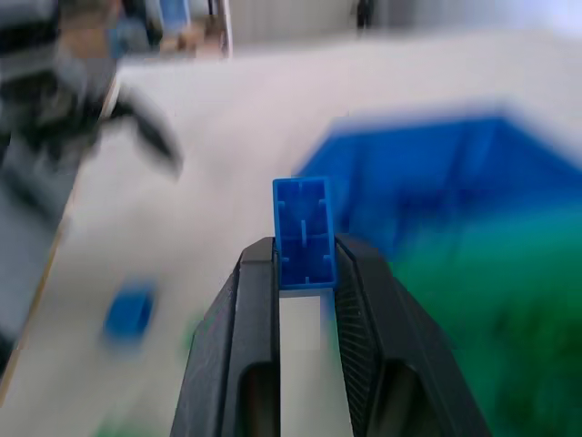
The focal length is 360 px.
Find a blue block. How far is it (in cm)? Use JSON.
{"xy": [304, 223], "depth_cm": 9.9}
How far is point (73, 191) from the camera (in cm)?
34.2
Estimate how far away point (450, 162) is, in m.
0.293
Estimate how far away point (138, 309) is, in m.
0.223
